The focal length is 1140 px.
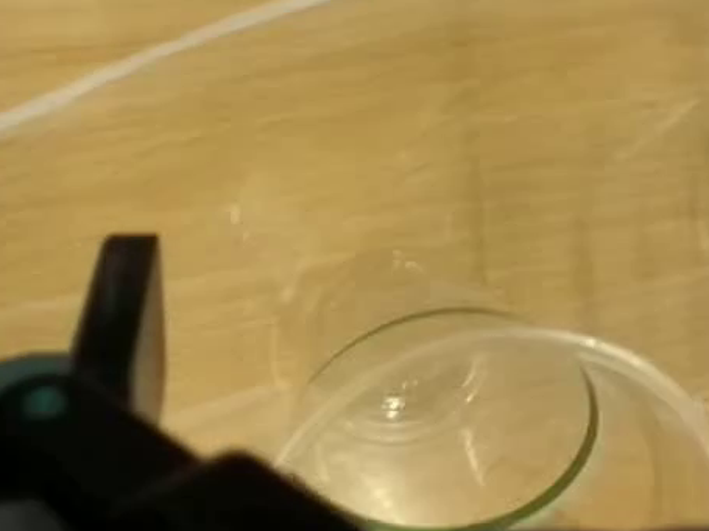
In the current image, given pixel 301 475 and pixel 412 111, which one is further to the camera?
pixel 301 475

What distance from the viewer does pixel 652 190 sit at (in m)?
0.311

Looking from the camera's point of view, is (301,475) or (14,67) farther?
(301,475)

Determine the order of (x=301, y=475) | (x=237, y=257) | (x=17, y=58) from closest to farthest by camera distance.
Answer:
(x=17, y=58)
(x=237, y=257)
(x=301, y=475)

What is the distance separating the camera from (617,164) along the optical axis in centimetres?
30.7

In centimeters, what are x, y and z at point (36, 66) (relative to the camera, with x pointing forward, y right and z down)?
(27.7, -7.9, -4.9)

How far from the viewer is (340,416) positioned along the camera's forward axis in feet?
1.058

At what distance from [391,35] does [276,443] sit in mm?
119

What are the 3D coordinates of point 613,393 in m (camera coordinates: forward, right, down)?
(0.332, 0.074, 0.037)

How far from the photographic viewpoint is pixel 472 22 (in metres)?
0.288

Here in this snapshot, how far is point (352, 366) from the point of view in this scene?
0.318 meters

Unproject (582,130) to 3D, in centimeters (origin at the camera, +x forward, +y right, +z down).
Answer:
(30.2, 6.0, -3.6)

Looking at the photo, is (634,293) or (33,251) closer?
(33,251)

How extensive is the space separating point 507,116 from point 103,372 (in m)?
0.195

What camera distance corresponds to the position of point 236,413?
1.043 ft

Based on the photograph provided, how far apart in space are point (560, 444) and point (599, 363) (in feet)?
0.089

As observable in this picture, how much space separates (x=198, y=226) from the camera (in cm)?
29.7

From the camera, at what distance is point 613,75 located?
0.298 meters

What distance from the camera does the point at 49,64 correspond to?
0.277 meters

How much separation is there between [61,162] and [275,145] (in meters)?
0.055

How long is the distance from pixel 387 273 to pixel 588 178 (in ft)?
0.196

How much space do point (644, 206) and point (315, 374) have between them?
101 mm

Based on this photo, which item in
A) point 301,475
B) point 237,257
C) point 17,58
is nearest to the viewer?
point 17,58
